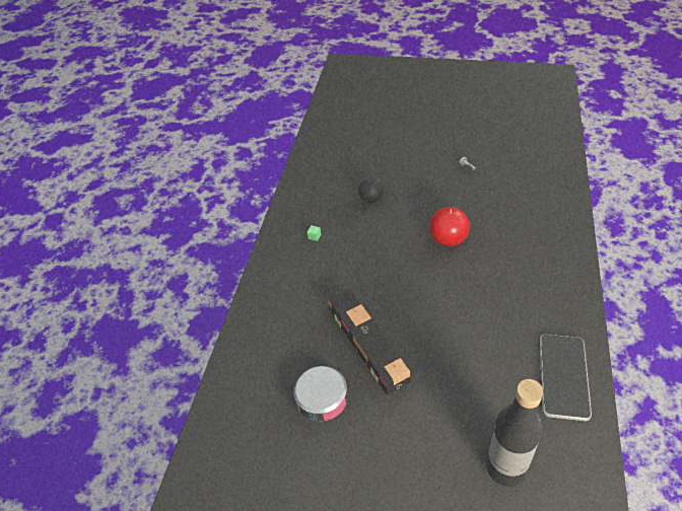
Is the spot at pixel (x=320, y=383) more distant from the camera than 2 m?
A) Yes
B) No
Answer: B) No
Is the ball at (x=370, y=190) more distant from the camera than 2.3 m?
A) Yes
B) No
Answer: B) No
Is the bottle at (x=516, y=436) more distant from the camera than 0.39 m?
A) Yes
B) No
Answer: A) Yes
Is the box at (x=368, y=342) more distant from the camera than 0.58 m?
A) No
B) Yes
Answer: B) Yes
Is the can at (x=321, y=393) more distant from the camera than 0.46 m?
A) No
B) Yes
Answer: B) Yes
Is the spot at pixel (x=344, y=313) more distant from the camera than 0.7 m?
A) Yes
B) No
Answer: A) Yes
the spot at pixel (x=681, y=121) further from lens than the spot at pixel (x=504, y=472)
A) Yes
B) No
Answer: A) Yes
